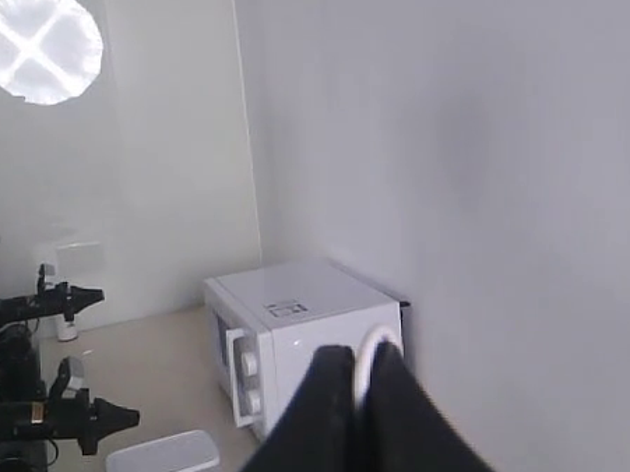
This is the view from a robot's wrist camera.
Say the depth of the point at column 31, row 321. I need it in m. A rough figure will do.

1.8 m.

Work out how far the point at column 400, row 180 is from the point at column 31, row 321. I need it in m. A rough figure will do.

1.1 m.

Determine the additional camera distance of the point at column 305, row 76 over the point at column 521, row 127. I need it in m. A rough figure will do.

0.7 m.

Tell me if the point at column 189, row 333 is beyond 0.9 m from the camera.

Yes.

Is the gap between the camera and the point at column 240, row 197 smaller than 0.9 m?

No.

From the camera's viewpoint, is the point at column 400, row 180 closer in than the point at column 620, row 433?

No.

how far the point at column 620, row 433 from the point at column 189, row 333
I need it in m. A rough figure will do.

1.4 m.

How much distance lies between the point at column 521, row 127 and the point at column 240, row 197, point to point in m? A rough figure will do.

1.4 m.

